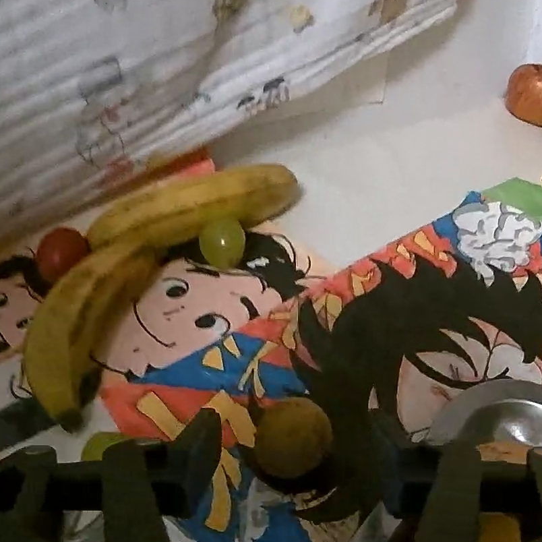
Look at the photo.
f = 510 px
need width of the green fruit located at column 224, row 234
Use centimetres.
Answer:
2.4 centimetres
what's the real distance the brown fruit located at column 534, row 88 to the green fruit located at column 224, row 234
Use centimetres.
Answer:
34.4 centimetres
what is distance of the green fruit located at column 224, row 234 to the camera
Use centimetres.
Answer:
25.5 centimetres
